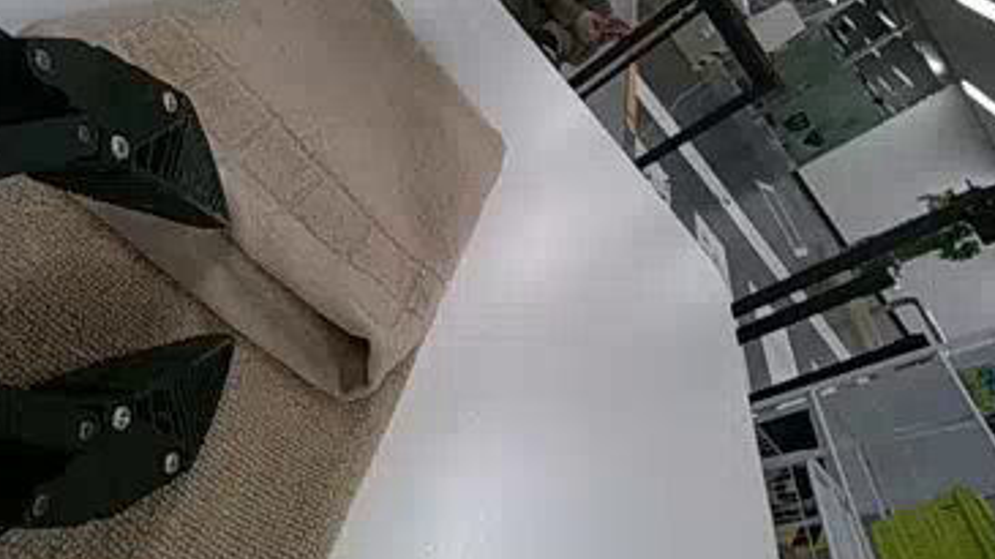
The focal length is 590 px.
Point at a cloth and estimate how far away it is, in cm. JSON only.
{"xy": [358, 151], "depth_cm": 30.0}
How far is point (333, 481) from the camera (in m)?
0.200
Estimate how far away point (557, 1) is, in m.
1.649
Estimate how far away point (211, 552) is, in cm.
16.3
